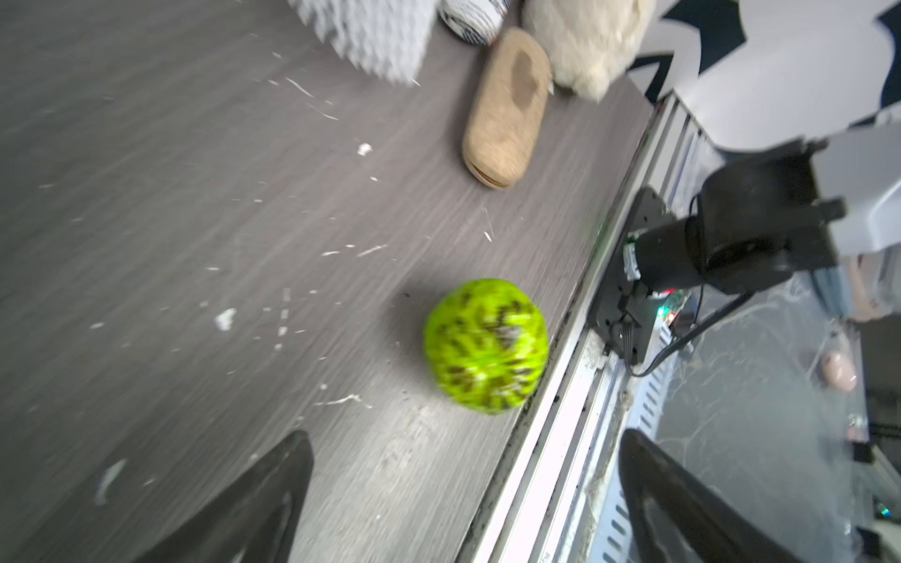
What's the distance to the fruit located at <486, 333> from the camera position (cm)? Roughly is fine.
16 cm
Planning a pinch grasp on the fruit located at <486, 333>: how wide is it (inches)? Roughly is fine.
3 in
